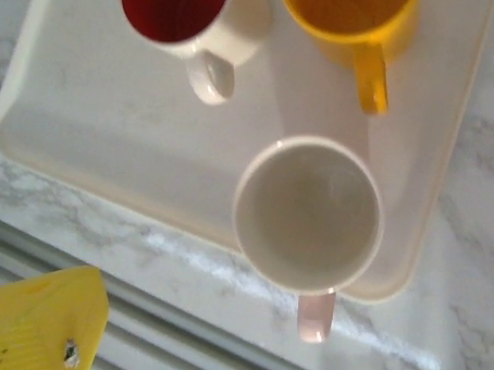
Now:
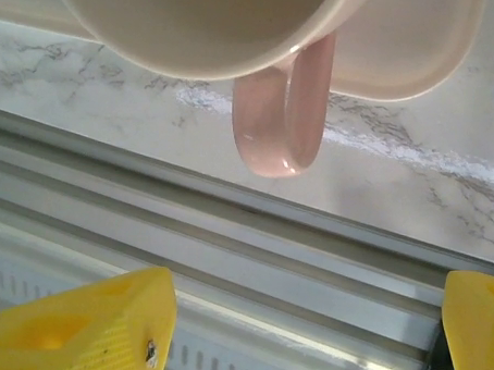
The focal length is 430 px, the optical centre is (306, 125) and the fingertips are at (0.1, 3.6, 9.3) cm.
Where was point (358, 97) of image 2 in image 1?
[344, 296]
